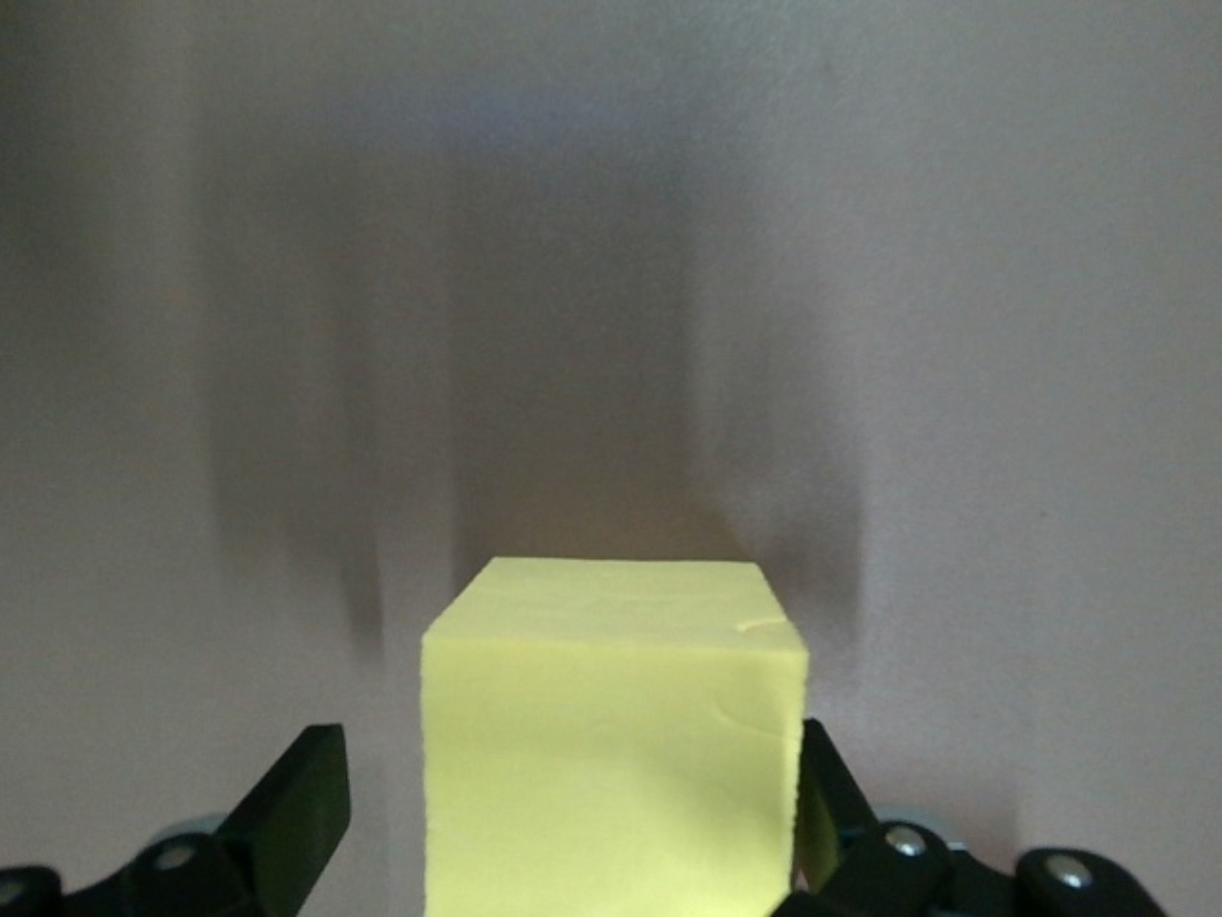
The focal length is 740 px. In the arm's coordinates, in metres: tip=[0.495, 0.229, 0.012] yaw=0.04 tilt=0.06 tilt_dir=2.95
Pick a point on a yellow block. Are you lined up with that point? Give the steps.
Yellow block: at (611, 736)
Where the gripper would land: (567, 730)
Error right in the image ≈ 0.013 m
Error up in the image ≈ 0.022 m
Image right, in the arm's axes = (cos(yaw), sin(yaw)) = (cos(0.04), sin(0.04)) = (0.999, 0.040)
Image up, in the arm's axes = (-sin(yaw), cos(yaw)) = (-0.040, 0.999)
Move = error right · image right + error up · image up = 0.013 · (0.999, 0.040) + 0.022 · (-0.040, 0.999) = (0.012, 0.022) m
Goal = tip + move = (0.495, 0.229) + (0.012, 0.022) = (0.507, 0.251) m
Length of the move = √(0.012² + 0.022²) = 0.025 m
Lined up (within 0.02 m)? 0.025 ≥ 0.02, so no
